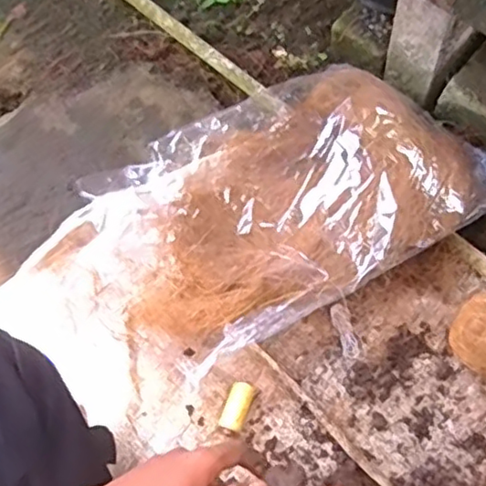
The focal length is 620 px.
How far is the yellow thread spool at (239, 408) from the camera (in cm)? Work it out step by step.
Opposite edges: (246, 382), (227, 434)
Physical size ≈ 6.0 cm
Apparent size = sqrt((246 - 227)^2 + (434 - 382)^2) = 55 px
Distance = focal length * physical size / apparent size = 620 * 6.0 / 55 = 67.6 cm
